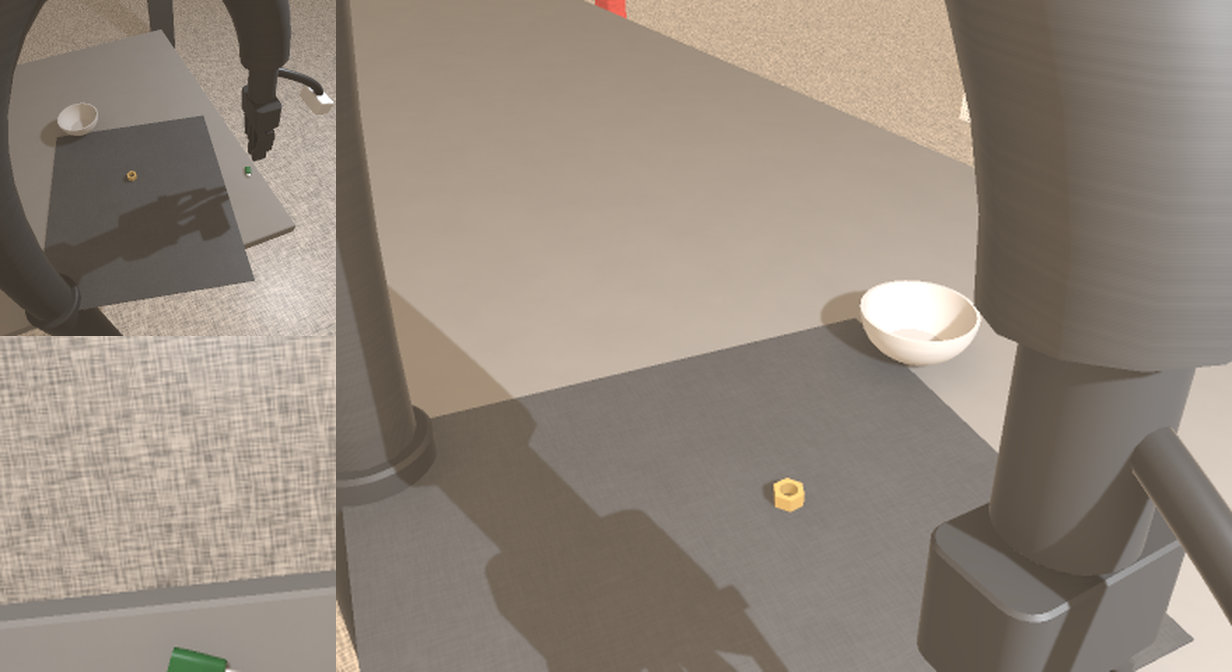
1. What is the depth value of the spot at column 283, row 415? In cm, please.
~83.2 centimeters.
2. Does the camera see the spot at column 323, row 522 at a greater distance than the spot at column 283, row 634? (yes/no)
Yes.
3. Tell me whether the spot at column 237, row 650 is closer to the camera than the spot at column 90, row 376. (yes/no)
Yes.
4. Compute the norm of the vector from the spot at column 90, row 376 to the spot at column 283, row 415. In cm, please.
~26.5 centimeters.
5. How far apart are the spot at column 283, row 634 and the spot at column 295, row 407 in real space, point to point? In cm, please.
~67.3 centimeters.
